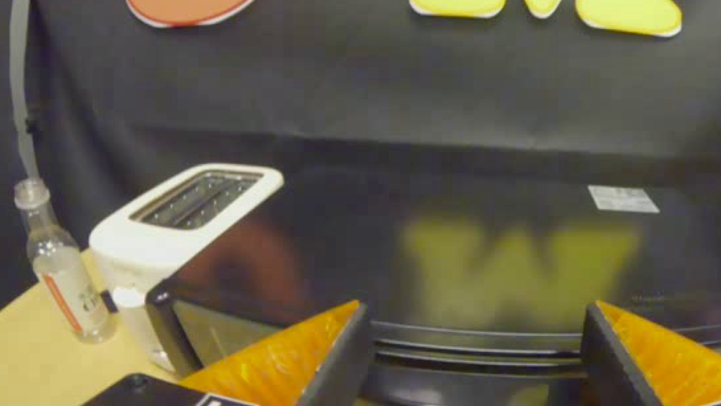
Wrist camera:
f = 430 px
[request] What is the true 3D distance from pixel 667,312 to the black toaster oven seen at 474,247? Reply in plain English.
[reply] I get 0.111 m.
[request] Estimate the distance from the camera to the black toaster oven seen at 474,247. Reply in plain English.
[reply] About 0.229 m.
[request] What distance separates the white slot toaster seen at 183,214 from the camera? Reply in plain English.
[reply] The depth is 0.353 m.
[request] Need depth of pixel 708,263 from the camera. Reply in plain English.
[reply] Roughly 0.179 m from the viewpoint.
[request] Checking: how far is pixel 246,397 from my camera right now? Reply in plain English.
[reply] Estimated at 0.097 m.
